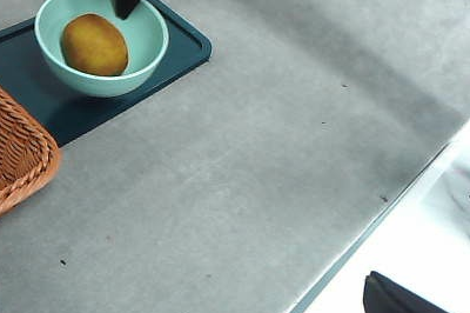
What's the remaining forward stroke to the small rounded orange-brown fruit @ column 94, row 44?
Depth-wise, along the approach, the small rounded orange-brown fruit @ column 94, row 44 lies in front of the fingers by 43 centimetres.
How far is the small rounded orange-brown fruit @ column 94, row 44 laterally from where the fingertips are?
The lateral move that lines the hand up with the small rounded orange-brown fruit @ column 94, row 44 is 9 centimetres to the left.
